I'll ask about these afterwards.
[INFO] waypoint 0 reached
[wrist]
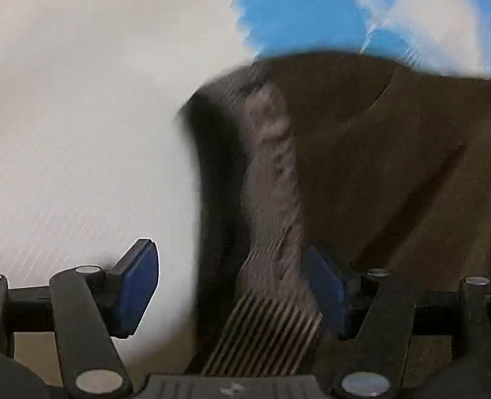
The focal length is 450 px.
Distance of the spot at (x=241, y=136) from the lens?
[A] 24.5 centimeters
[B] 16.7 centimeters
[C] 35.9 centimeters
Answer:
A
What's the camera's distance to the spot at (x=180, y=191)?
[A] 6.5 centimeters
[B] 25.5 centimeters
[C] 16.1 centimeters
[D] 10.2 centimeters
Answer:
B
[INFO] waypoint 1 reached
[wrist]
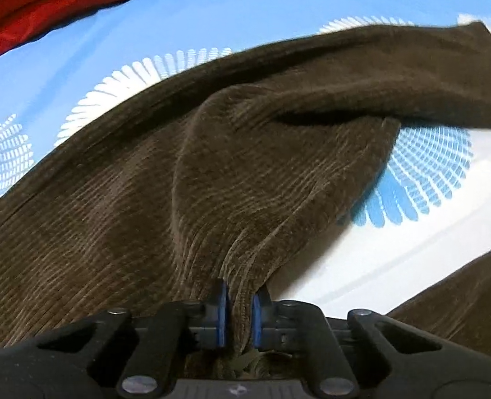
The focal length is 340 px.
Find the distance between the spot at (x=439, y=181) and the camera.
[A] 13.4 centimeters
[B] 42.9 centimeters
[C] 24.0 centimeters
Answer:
C
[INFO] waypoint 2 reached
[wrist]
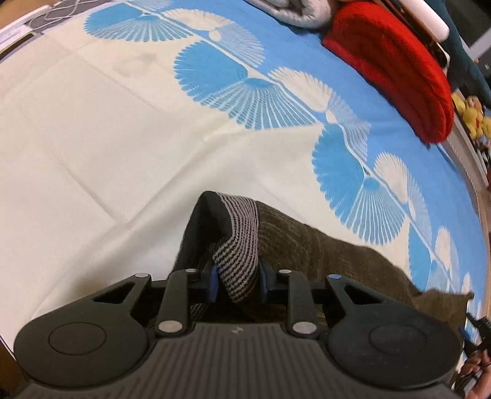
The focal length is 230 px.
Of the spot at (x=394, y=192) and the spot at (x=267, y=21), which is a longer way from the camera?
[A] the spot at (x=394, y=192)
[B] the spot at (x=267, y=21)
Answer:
B
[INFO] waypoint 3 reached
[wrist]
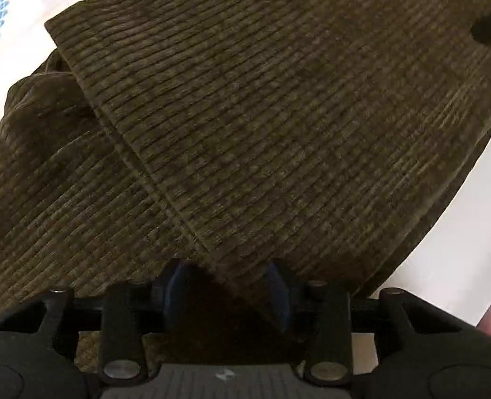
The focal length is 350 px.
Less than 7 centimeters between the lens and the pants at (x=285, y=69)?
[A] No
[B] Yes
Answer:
A
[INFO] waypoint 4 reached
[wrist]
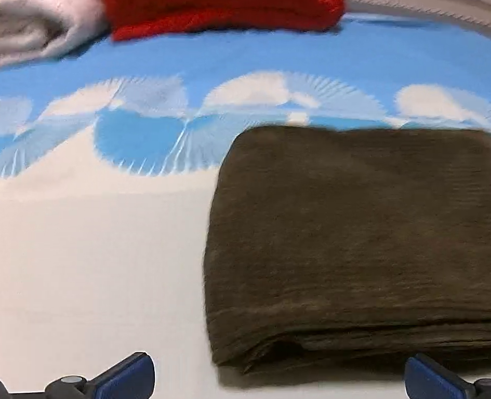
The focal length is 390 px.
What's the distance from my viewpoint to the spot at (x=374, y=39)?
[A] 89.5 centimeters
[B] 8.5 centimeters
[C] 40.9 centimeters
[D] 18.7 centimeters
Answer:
A
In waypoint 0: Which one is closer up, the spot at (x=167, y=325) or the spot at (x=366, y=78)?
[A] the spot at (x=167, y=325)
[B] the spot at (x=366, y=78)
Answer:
A
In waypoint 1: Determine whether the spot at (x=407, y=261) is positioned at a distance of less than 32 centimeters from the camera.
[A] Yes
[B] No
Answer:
A
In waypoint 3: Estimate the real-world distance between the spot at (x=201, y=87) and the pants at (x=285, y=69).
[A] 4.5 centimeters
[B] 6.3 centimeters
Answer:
A
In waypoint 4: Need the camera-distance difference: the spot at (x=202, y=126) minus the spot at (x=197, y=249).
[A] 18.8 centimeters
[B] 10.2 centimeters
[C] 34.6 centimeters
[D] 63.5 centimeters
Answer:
A
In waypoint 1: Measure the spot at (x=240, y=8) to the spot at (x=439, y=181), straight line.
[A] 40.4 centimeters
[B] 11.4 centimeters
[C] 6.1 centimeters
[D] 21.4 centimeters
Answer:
A
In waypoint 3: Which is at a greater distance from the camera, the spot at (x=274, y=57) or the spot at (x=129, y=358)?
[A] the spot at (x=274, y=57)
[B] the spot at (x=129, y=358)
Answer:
A
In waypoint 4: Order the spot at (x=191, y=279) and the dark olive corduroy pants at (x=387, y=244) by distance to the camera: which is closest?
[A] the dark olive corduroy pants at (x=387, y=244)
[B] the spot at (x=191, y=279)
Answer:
A
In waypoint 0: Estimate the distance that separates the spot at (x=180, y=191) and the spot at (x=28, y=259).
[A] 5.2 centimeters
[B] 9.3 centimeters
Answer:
B
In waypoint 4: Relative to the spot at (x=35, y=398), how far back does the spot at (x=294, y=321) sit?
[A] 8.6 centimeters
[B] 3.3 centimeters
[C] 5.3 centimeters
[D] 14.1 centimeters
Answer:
D
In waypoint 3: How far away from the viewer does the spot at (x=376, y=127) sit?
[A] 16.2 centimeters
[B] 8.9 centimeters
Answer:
A
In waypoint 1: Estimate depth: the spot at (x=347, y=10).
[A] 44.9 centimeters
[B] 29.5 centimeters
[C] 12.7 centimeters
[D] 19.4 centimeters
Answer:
A
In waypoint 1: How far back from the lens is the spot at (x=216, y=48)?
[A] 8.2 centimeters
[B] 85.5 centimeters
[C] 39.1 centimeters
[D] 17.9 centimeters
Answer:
C
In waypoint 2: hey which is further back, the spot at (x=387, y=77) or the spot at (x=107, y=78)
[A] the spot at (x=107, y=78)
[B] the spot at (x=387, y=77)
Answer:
B
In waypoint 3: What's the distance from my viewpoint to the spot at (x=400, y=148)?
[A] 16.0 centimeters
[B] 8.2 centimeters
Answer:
A
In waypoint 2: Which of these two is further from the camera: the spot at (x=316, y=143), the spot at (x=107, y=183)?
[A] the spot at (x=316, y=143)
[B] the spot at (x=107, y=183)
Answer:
A
